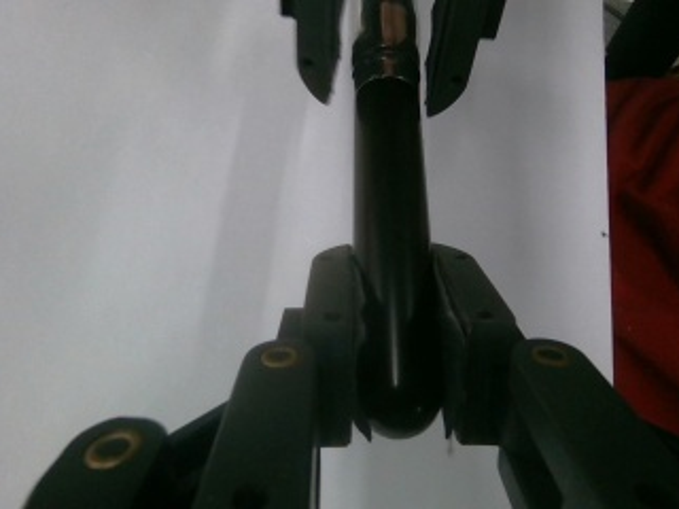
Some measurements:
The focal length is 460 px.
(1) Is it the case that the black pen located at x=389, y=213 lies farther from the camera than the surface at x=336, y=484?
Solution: No
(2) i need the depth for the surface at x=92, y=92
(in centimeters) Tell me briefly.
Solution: Around 17.5 cm.
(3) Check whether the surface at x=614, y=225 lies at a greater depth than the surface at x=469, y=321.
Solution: Yes
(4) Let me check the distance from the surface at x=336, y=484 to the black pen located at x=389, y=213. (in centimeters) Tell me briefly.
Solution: 9.7 cm
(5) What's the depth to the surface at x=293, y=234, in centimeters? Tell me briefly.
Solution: The camera is 16.6 cm from the surface at x=293, y=234.
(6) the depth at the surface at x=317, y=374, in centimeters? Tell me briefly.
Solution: I'd estimate 6.7 cm.
